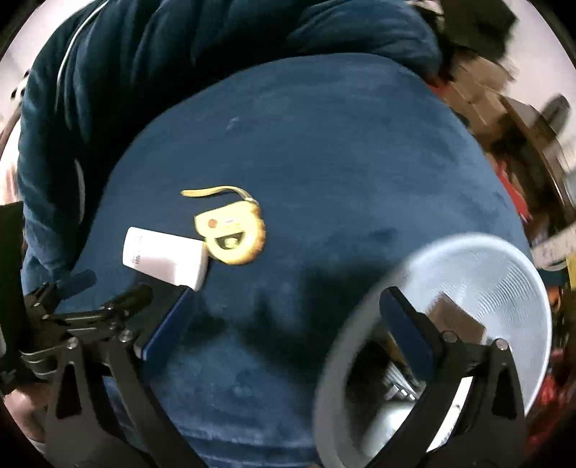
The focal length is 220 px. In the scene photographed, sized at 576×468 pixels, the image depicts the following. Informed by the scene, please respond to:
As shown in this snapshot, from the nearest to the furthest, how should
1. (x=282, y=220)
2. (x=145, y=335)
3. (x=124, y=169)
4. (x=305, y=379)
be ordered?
1. (x=145, y=335)
2. (x=305, y=379)
3. (x=282, y=220)
4. (x=124, y=169)

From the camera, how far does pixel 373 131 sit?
0.28 metres

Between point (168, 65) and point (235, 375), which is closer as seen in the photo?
point (235, 375)

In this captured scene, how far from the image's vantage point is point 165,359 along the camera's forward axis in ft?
0.22

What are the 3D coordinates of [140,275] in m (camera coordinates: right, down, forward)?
(-0.202, 0.064, 0.258)

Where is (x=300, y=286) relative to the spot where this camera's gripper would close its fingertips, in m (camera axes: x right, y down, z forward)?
(0.015, 0.023, 0.096)

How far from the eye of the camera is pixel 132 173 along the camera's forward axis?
1.093ft

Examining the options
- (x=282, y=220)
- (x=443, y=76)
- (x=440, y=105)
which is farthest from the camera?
(x=443, y=76)

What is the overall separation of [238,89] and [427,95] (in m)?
0.38

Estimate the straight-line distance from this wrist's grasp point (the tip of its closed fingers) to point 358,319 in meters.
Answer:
0.06

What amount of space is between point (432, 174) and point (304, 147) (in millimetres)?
181

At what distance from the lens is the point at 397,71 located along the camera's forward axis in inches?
13.20

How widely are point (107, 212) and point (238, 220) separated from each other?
28.9cm

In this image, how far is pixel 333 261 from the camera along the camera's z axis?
0.750 ft

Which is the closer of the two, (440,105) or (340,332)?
(340,332)

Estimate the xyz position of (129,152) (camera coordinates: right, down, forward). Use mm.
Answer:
(-325, -163, 359)

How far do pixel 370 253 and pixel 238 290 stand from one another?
0.15m

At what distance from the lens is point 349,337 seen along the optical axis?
0.446 ft

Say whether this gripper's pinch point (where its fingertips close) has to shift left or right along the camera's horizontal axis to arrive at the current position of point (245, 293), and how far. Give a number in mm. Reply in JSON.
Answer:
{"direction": "left", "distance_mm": 44}

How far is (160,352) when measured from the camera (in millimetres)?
66

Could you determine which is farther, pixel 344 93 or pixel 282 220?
pixel 344 93

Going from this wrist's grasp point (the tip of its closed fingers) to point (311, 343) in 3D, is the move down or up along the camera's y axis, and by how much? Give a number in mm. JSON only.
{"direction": "down", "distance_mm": 78}

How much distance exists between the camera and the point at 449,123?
0.888 ft

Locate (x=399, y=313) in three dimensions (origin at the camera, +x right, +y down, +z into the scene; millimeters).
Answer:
(54, 38, 88)

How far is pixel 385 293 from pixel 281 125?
0.29 m

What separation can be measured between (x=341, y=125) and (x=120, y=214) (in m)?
0.39

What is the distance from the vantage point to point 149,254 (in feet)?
0.82
